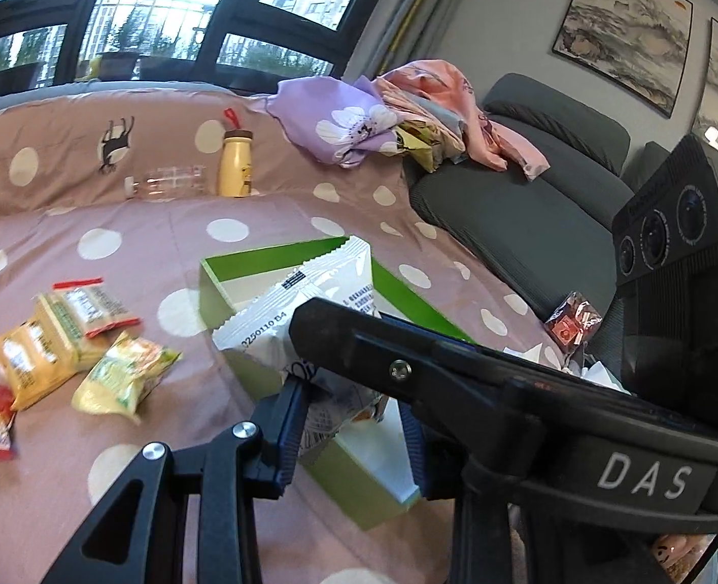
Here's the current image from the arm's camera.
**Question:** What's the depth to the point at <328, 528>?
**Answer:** 181 millimeters.

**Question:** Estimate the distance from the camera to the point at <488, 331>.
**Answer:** 526 millimeters.

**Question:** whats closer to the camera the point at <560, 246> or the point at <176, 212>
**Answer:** The point at <176, 212>.

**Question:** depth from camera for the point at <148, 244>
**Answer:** 355 millimeters.

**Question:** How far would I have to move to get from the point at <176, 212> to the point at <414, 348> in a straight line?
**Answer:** 504 millimeters.

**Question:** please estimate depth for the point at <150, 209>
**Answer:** 418 millimeters.

